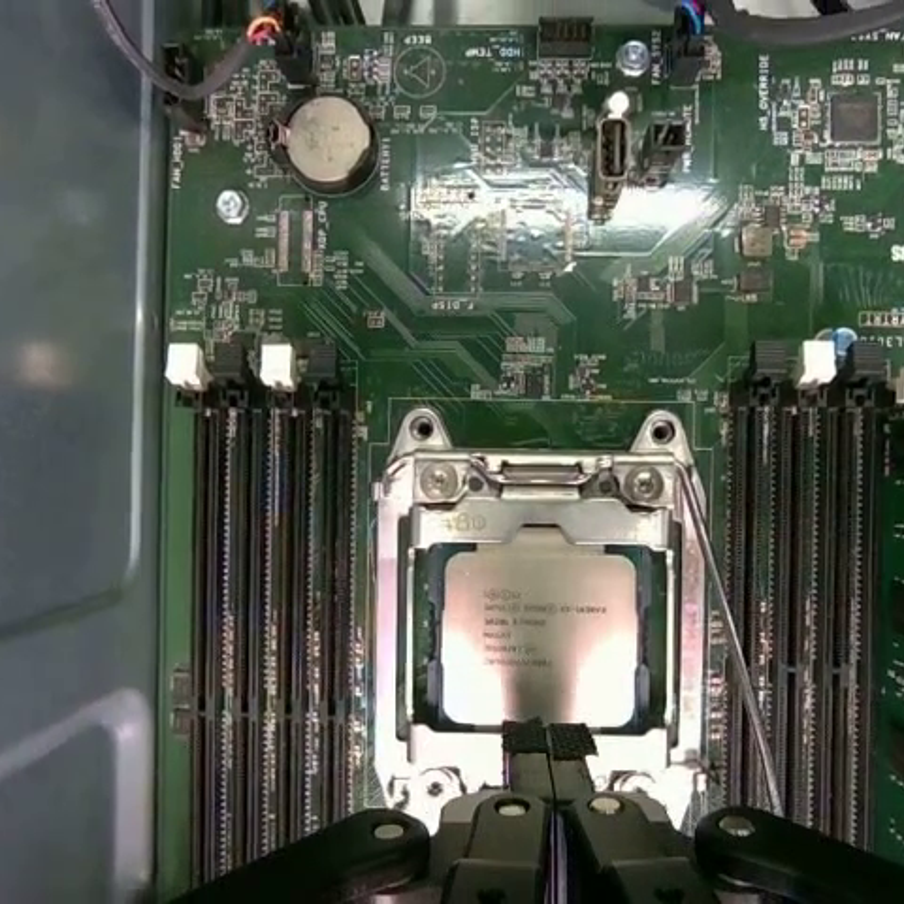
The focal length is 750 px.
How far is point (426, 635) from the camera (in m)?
0.17
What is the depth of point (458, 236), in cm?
17.5
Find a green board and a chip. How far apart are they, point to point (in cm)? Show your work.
Green board: pixel (466, 287), depth ≈ 17.5 cm
Chip: pixel (854, 113), depth ≈ 17.2 cm
Difference across the image ≈ 9.9 cm
Depth difference = 17.5 − 17.2 = 0.3 cm
Distance = √(difference across the image² + depth difference²) = √(9.9² + 0.3²) = 9.9 cm
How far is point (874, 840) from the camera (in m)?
0.17
